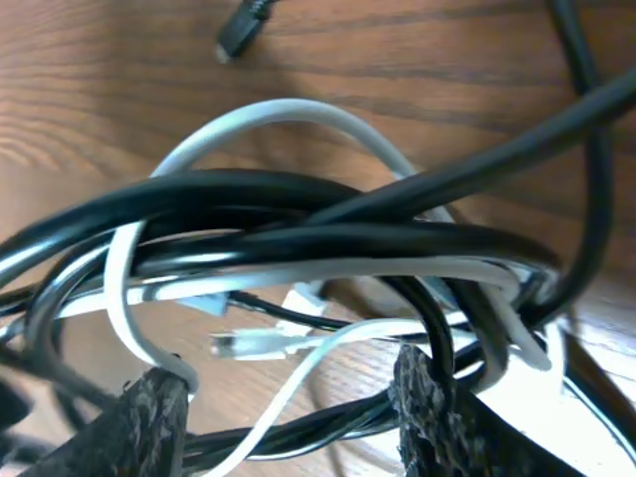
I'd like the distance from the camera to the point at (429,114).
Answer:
12.8 centimetres.
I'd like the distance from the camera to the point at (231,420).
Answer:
20.9 centimetres.
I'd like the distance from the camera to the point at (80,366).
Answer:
32.4 centimetres.
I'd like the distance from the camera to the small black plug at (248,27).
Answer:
16.5 centimetres.
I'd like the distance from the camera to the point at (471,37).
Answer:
11.9 centimetres.
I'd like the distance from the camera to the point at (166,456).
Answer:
7.5 centimetres.
